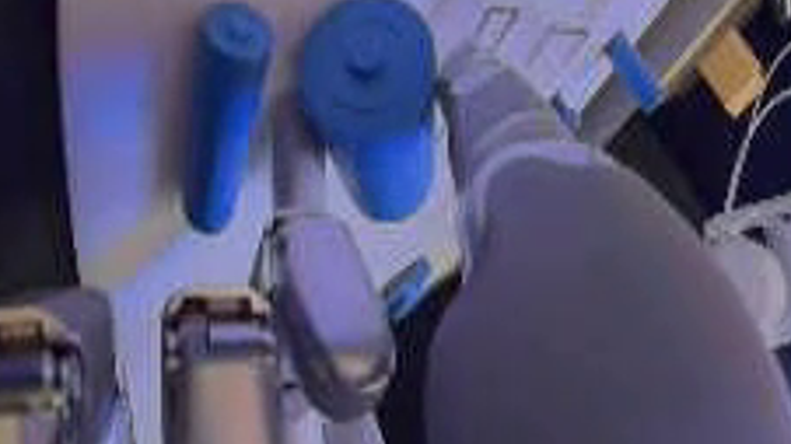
Which way does the thick blue cylinder at pixel x=369, y=96 slide in the picture if it's pulled toward the thinner blue peg, left or right? -> Left.
As a diptych made by cutting this image in two, which panel omits the thinner blue peg, right or left? -> Right.
